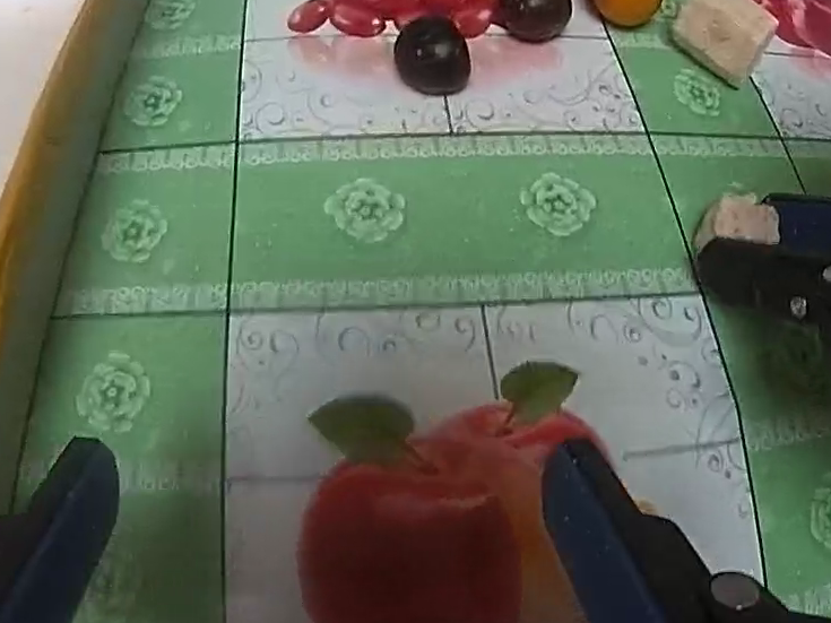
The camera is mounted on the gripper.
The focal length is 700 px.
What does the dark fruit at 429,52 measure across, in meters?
0.024
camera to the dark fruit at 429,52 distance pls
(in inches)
8.2
